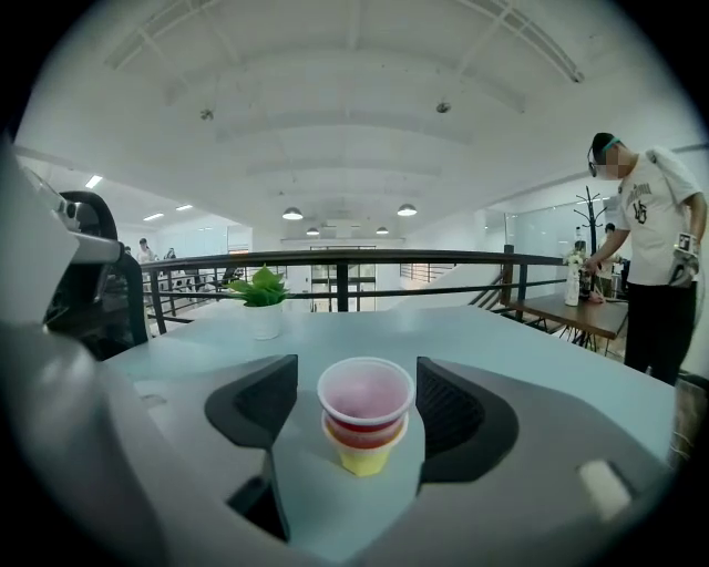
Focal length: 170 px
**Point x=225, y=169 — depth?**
around 3.26 metres

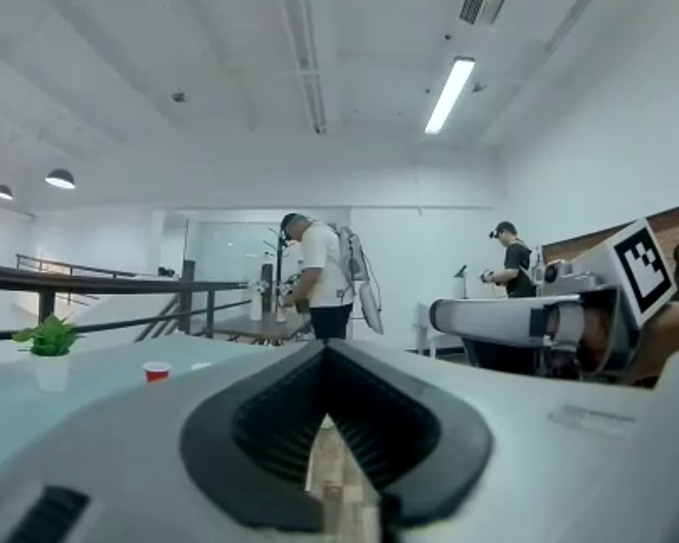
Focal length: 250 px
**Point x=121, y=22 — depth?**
around 1.33 metres

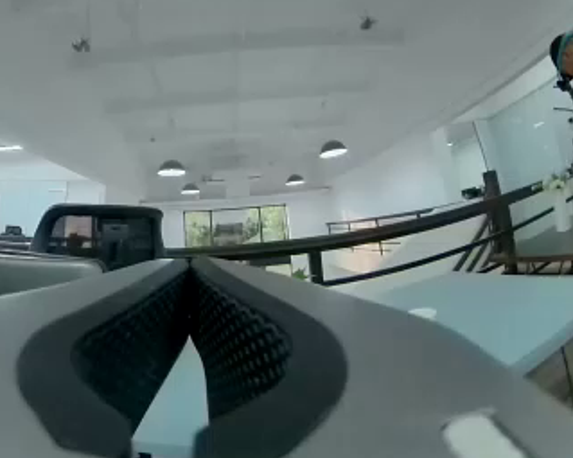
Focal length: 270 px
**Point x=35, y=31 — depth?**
around 1.76 metres

